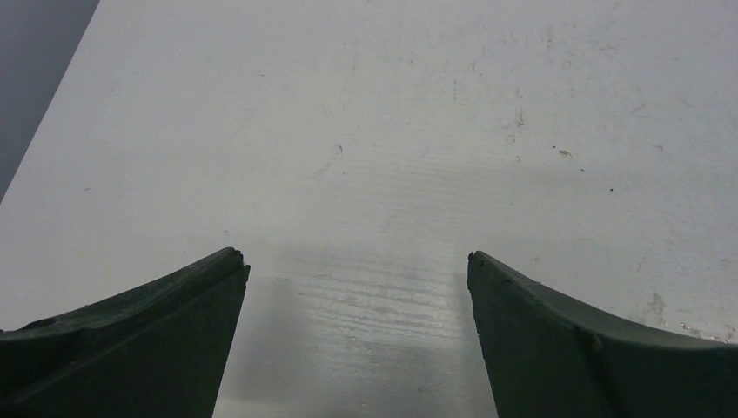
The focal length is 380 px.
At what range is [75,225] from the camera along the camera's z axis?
211 mm

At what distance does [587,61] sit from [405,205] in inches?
5.30

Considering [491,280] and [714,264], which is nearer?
[491,280]

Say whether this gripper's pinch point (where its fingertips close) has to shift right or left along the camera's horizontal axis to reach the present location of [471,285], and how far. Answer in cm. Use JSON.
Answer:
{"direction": "right", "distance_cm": 4.5}

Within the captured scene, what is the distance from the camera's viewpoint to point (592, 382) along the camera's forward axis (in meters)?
0.064

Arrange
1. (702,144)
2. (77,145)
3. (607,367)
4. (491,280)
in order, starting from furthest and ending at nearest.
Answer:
(77,145)
(702,144)
(491,280)
(607,367)

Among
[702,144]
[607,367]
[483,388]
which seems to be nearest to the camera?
[607,367]

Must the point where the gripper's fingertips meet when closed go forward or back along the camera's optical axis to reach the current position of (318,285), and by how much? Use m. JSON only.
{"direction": "forward", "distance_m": 0.033}

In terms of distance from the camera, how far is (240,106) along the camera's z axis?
228 millimetres

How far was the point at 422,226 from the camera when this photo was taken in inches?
7.36

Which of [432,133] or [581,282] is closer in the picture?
[581,282]

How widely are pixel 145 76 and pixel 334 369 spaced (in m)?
0.222

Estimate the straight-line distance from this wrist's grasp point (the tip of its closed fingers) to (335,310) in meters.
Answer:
0.041

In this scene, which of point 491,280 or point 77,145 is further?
point 77,145

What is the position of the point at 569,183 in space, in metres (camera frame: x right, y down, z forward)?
(0.101, -0.015, 0.186)

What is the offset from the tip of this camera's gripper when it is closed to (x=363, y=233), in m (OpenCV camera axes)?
(0.003, -0.007, 0.040)

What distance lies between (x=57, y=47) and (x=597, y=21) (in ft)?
1.199

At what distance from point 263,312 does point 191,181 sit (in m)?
0.088

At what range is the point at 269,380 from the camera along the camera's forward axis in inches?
6.66

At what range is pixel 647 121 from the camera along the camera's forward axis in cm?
19.3

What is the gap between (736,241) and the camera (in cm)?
16.7

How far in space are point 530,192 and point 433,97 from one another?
0.075 meters

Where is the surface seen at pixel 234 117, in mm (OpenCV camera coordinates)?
(-79, -57, 225)

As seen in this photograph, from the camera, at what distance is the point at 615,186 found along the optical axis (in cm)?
18.3

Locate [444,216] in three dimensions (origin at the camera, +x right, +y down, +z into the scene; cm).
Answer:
(3.8, 0.1, 18.8)

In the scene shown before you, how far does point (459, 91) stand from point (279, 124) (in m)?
0.105

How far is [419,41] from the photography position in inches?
9.07
